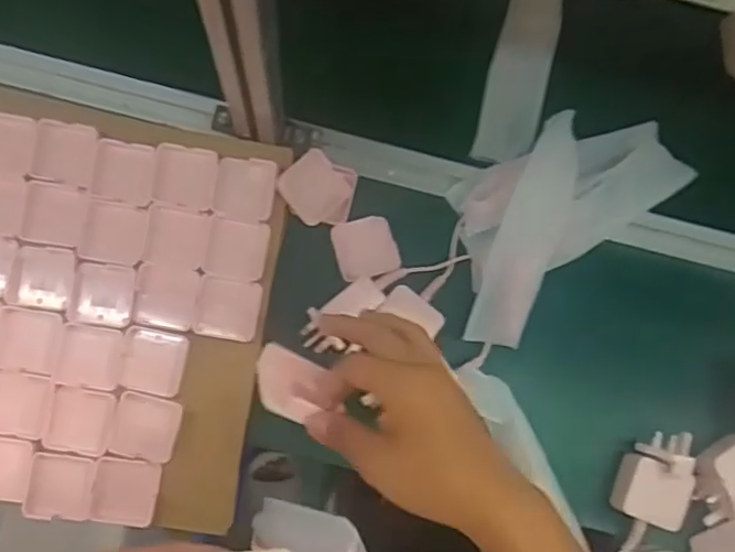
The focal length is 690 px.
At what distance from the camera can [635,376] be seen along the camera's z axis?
0.718 metres

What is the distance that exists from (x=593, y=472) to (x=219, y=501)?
1.245 feet

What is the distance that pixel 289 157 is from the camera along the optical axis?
27.62 inches

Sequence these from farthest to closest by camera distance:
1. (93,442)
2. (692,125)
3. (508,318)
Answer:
1. (692,125)
2. (508,318)
3. (93,442)

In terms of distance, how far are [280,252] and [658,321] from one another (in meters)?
0.396

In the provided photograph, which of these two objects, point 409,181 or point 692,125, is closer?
point 409,181

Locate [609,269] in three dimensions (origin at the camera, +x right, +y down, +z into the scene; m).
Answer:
(0.254, -0.007, 0.734)

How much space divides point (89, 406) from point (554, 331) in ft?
1.566

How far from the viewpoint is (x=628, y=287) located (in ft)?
2.395

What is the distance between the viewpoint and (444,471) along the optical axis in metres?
0.400

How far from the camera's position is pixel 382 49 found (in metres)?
0.722

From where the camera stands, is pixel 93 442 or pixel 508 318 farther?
pixel 508 318

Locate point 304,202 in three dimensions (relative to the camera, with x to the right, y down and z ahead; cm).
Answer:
(-6.4, -7.5, 70.1)

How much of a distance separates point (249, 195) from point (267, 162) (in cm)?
3.8

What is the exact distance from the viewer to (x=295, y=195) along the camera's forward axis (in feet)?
2.289

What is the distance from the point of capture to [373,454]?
41.8cm

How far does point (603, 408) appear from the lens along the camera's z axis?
2.354 ft

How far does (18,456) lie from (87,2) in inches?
24.53

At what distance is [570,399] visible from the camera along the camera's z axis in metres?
0.726

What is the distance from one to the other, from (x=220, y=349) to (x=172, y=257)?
104 mm

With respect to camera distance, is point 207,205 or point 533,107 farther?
point 533,107

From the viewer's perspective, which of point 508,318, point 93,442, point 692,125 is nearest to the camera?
point 93,442

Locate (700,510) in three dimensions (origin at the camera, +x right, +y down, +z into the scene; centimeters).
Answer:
(33.1, 23.4, 69.3)
